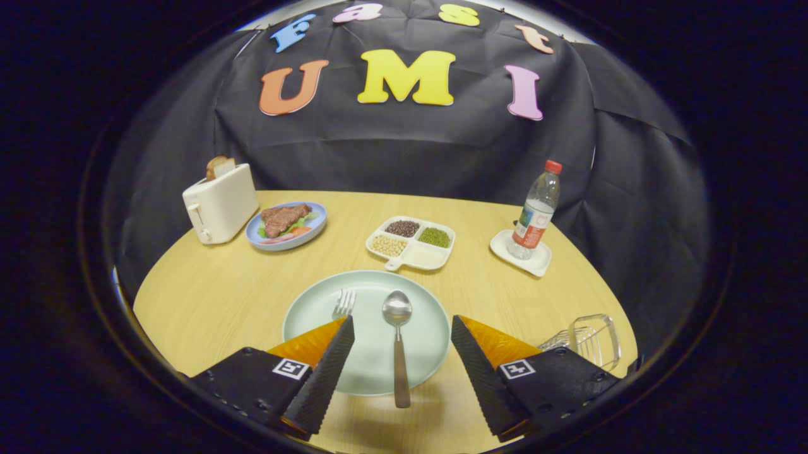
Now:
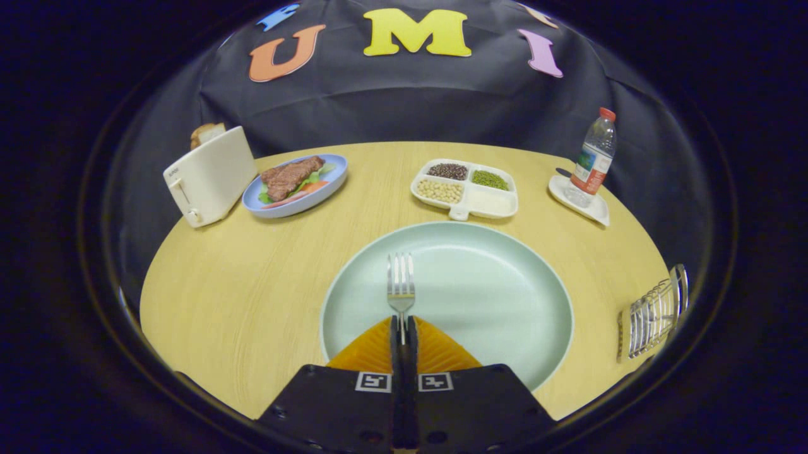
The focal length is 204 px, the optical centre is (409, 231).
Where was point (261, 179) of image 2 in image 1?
[260, 216]
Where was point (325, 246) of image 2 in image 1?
[299, 277]
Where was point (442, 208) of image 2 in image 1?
[384, 259]
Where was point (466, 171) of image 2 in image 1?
[418, 228]
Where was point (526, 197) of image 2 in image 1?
[462, 251]
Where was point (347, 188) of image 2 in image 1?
[324, 234]
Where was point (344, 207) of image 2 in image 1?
[317, 251]
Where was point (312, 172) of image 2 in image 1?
[300, 218]
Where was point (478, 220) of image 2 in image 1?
[410, 270]
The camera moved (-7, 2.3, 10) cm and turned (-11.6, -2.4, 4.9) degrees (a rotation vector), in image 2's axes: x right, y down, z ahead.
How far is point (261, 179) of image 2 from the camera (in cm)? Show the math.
In image 1: (260, 216)
Lens distortion: too large to triangulate
Estimated depth ≈ 29.3 cm
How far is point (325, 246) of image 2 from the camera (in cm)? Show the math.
In image 1: (299, 277)
Lens distortion: too large to triangulate
Estimated depth ≈ 21.8 cm
